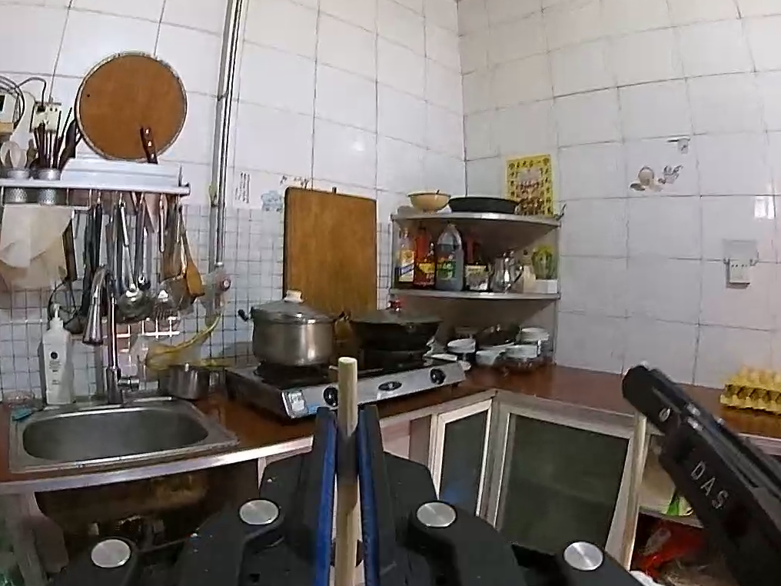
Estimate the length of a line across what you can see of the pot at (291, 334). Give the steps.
Actual size ≈ 23.0 cm
Edges: (252, 329), (334, 329)
Apparent size = 334 − 252 = 82 px
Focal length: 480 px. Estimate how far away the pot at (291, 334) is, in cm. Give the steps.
Distance = focal length × actual size ÷ apparent size = 480 × 23.0 ÷ 82 = 134.6 cm
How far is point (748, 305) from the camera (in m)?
1.288
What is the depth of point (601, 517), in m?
1.241
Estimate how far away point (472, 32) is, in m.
2.221
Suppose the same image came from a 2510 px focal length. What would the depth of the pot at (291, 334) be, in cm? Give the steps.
Distance = focal length × actual size ÷ apparent size = 2510 × 23.0 ÷ 82 = 704.0 cm
